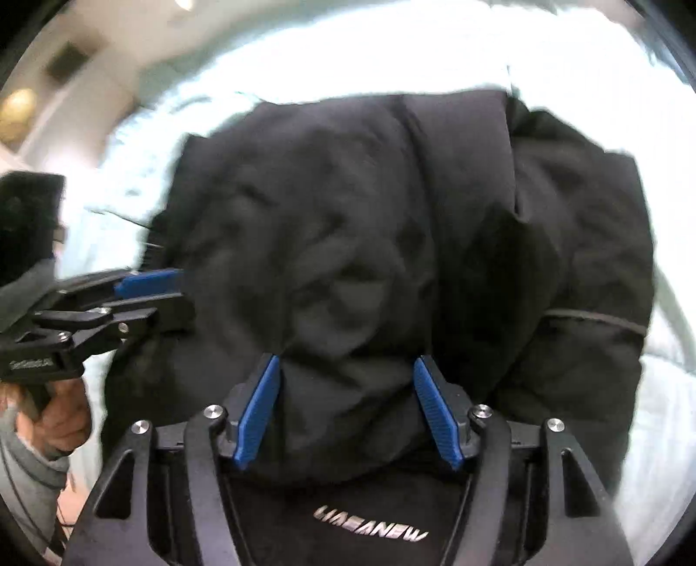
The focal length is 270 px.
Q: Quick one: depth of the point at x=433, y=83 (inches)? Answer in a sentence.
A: Relative to the camera, the point at x=433, y=83 sits at a depth of 8.4 in.
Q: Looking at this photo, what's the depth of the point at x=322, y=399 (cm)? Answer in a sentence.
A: Looking through the camera, the point at x=322, y=399 is about 10.8 cm away.
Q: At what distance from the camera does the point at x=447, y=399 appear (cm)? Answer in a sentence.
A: In this image, the depth of the point at x=447, y=399 is roughly 8.2 cm.
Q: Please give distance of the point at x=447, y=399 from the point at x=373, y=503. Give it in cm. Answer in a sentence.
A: The vector from the point at x=447, y=399 to the point at x=373, y=503 has a length of 10.4 cm.
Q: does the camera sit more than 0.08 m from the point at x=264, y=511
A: Yes
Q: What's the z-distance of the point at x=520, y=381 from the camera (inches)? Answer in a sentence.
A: In camera coordinates, the point at x=520, y=381 has a depth of 4.8 in.
